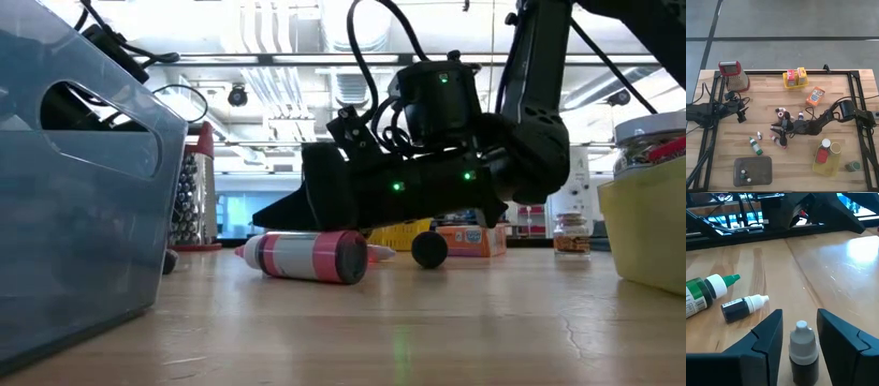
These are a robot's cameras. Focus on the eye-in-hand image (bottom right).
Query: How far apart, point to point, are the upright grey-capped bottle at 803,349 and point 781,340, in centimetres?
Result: 1.3 centimetres.
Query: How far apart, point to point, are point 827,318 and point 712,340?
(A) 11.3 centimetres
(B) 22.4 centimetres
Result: A
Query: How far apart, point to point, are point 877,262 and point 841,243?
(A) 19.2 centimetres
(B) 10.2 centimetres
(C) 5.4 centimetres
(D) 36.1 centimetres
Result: B
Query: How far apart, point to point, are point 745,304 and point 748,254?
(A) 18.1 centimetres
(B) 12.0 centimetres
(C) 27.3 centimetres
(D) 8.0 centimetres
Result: A
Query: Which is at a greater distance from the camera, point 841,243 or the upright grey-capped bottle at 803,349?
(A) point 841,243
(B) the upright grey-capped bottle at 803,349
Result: A
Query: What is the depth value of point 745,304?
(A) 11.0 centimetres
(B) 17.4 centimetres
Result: B
